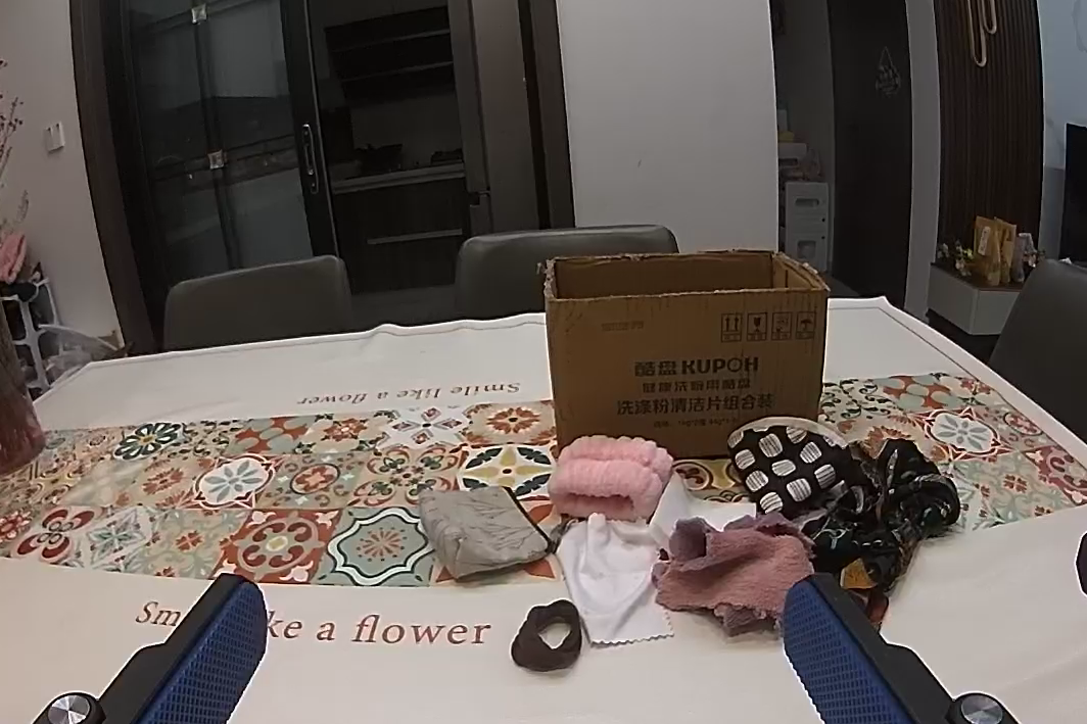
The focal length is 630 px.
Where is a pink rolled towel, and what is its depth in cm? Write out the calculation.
Pixel: (610, 476)
Endpoints: (553, 474), (668, 481)
Span in the image = sqrt((668 - 553)^2 + (481 - 474)^2) = 115 px
True span ≈ 8.7 cm
Distance from the camera = focal length * true span / span in the image = 630 * 8.7 / 115 = 47.7 cm
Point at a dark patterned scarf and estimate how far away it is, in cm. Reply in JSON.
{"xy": [858, 496], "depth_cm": 39.3}
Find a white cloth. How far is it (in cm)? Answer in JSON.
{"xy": [612, 584], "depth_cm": 40.3}
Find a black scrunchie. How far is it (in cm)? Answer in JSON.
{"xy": [547, 633], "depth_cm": 37.3}
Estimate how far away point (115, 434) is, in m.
0.706
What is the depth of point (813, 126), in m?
3.507
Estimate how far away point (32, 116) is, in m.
1.525
